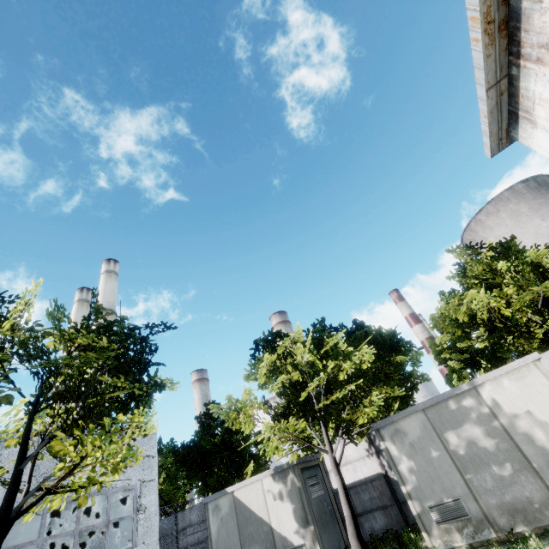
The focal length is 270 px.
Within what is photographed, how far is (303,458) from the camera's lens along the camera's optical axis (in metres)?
11.4

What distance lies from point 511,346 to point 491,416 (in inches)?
251

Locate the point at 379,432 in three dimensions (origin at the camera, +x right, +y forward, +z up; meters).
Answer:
(3.68, 9.62, -5.54)

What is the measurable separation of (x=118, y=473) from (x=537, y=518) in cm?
1117

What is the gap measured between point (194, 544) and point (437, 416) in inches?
679

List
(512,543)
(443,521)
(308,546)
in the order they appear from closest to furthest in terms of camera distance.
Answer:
(512,543) → (443,521) → (308,546)

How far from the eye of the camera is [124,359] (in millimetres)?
8781

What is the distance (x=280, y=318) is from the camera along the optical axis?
250 ft

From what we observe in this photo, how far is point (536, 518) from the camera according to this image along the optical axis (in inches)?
272

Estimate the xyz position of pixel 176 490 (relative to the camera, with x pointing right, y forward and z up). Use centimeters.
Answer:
(-848, 2370, -1863)

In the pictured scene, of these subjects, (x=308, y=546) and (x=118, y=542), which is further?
(x=118, y=542)

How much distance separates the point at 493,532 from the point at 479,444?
6.55 feet

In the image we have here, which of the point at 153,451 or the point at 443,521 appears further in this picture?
the point at 153,451

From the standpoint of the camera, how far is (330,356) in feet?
34.2

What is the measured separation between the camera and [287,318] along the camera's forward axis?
253 ft

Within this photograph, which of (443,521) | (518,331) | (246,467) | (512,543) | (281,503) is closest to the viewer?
(512,543)

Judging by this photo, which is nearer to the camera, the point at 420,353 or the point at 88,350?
the point at 88,350

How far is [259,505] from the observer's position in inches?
441

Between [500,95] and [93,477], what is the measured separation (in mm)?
16879

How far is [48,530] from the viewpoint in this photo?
19.0m

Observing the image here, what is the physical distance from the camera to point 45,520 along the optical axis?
11.3 meters

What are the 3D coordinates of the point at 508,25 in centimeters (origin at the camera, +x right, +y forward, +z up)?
(621, 729, 662)

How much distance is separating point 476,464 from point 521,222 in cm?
8062
